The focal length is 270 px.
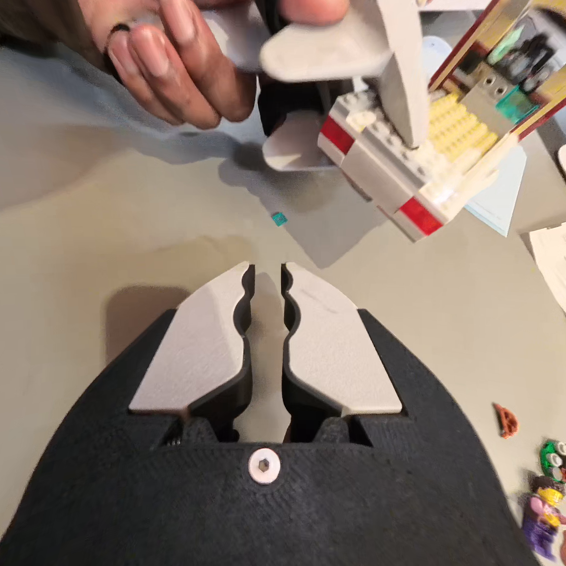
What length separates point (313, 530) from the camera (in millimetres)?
43

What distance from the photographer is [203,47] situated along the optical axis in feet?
0.395

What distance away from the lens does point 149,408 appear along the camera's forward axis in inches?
2.45

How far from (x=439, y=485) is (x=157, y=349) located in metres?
0.074

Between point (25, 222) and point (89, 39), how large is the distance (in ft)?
0.341

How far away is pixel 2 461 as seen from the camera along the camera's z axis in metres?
0.114

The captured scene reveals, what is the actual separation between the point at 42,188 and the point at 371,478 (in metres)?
0.215

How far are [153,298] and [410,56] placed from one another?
0.164 metres

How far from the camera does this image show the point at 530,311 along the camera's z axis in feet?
0.776

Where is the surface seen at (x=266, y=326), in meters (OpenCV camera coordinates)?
(-0.011, 0.027, 0.169)

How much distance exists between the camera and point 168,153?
186 mm

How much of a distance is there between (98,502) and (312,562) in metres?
0.036

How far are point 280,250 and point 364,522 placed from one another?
158 mm

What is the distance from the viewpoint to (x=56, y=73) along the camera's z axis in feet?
0.587

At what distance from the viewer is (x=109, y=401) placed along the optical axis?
2.48 inches

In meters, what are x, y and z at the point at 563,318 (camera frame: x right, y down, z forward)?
(0.243, 0.031, 0.245)

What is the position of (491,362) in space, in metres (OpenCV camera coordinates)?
(0.156, 0.060, 0.209)

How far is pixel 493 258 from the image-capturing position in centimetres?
24.5
